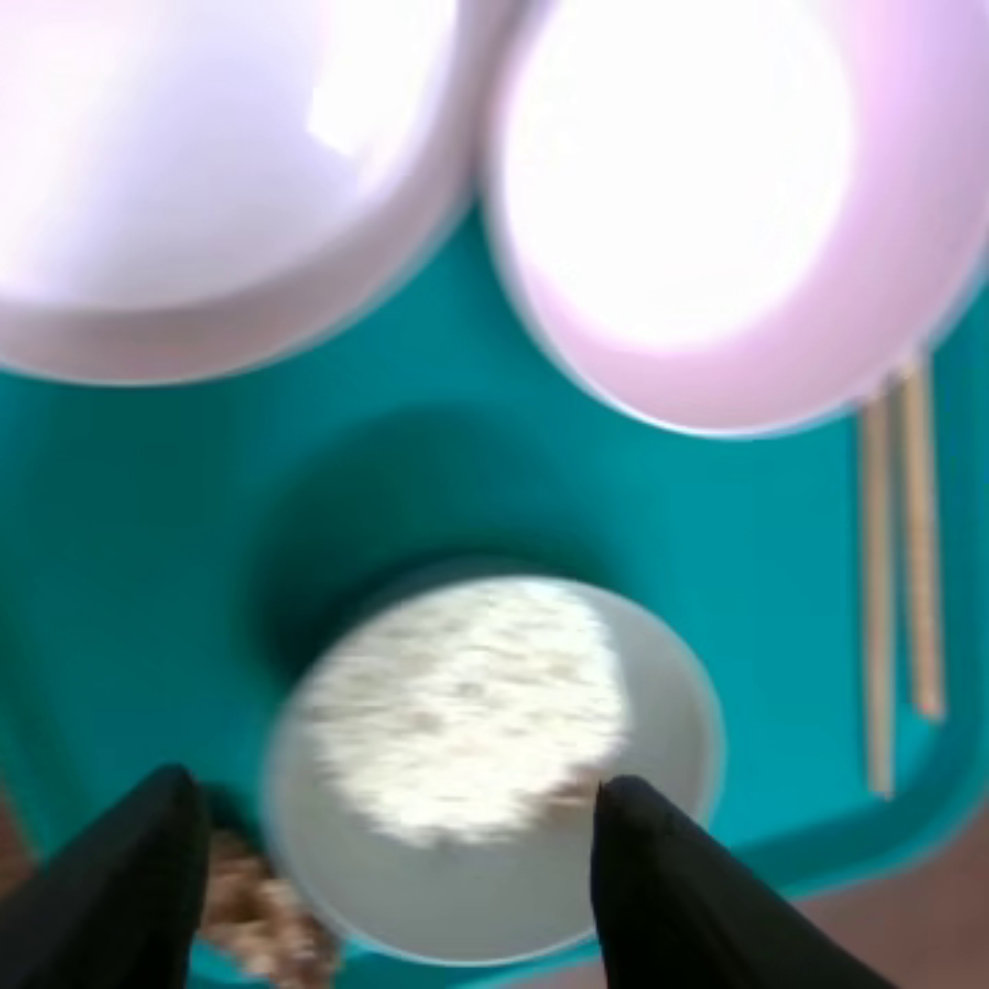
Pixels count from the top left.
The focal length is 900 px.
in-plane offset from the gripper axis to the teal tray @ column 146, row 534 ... 7.2 centimeters left and 4.8 centimeters down.
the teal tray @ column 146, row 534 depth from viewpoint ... 25.3 centimeters.
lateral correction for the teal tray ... Left.
